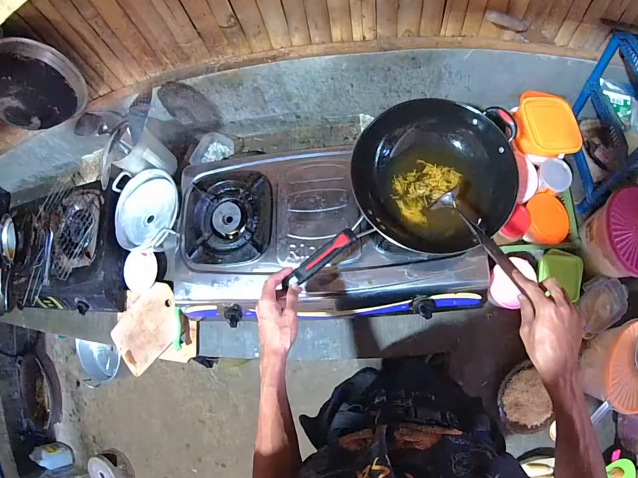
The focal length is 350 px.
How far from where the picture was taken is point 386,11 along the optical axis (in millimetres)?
540

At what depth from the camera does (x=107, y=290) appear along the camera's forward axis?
810mm

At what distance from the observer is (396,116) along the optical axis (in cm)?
61.8

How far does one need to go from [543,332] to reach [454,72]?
1.941ft

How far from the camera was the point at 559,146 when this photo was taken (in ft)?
2.062

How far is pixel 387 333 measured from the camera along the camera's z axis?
76.8cm

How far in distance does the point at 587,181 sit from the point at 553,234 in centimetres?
20.3

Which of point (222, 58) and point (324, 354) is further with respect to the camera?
point (324, 354)

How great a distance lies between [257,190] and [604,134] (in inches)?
38.17

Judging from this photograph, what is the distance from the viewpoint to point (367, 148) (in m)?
0.629

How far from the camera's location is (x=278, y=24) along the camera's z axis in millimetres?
578

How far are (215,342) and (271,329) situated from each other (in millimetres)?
391

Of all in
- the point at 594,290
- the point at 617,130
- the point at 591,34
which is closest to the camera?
the point at 591,34

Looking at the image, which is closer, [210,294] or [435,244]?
[435,244]

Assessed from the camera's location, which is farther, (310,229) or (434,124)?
(310,229)

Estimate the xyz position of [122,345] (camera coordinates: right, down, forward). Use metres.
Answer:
(-0.562, 0.296, 0.840)

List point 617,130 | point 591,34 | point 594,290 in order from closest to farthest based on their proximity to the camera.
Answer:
1. point 591,34
2. point 617,130
3. point 594,290

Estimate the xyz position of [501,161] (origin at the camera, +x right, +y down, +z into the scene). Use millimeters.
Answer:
(358, -154, 612)

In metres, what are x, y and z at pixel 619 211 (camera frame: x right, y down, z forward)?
(0.634, -0.058, 0.541)

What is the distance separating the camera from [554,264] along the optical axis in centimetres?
65.9

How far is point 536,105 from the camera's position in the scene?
0.640 m

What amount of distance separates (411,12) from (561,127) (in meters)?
0.428

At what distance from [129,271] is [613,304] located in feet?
4.784
